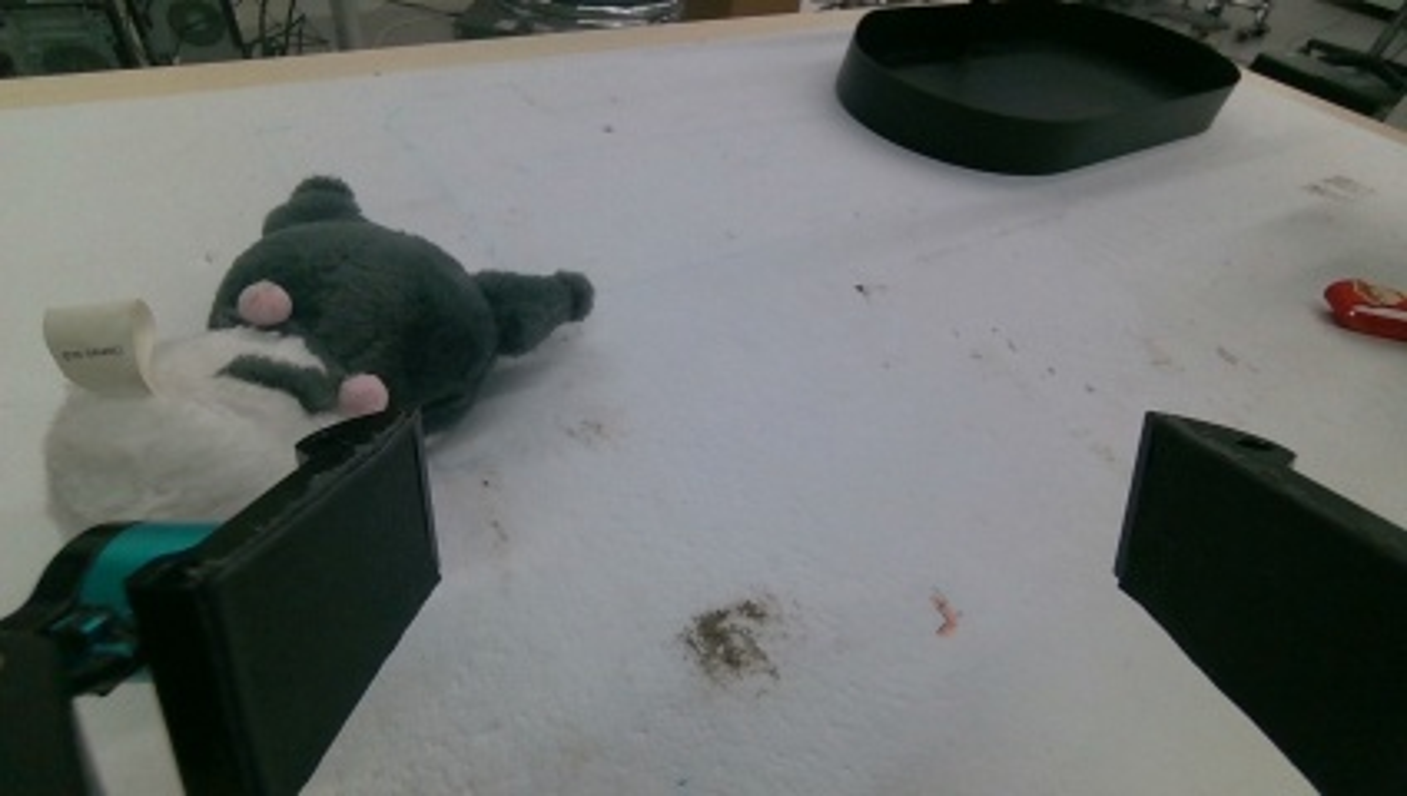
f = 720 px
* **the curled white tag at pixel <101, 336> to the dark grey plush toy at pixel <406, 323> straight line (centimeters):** 6
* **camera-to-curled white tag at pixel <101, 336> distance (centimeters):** 12
